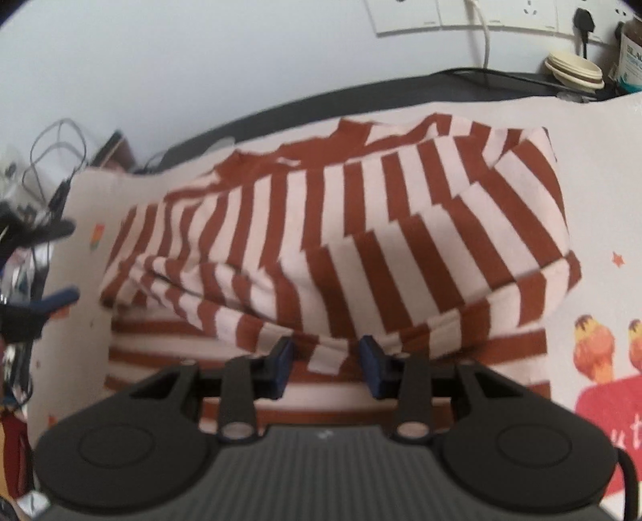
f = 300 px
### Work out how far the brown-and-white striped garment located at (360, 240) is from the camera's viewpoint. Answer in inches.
It's roughly 8.1 in from the lens.

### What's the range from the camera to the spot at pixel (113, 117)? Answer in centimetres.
Depth: 43.1 cm.

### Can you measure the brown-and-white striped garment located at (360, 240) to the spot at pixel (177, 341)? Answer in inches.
My estimate is 7.0 in.

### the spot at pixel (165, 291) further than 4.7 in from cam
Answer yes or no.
yes

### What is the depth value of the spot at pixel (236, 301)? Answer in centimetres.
The camera is 22.0 cm from the spot at pixel (236, 301).

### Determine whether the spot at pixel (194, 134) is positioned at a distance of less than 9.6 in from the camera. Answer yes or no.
no

